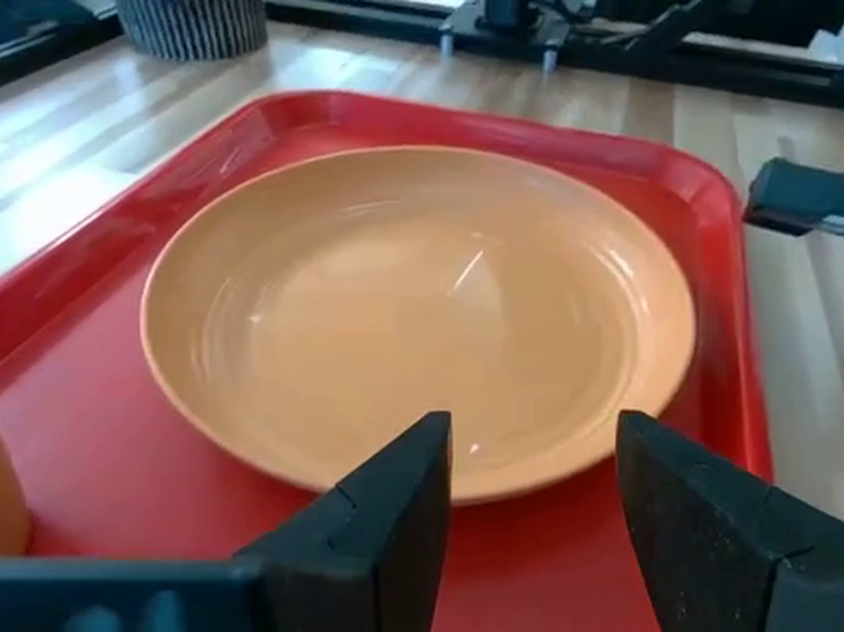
* **gripper lateral delta to the plate at (419, 316):** 5 cm left
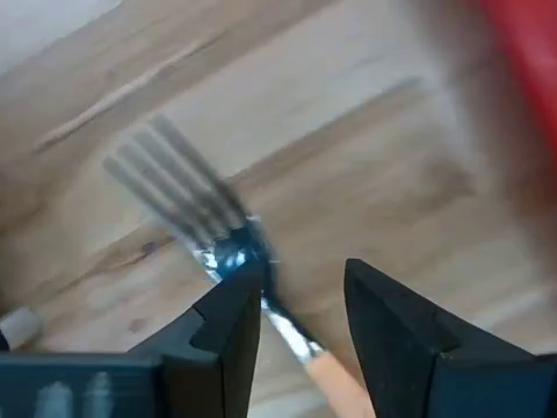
* **gripper lateral delta to the fork at (203, 211):** 3 cm left
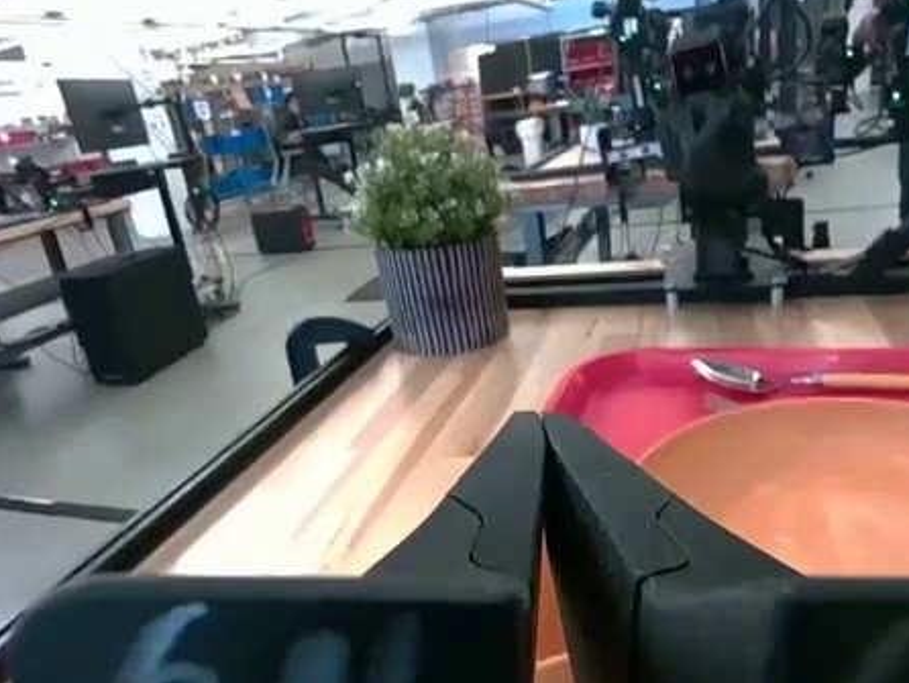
* **gripper lateral delta to the plate at (889, 496):** 22 cm right
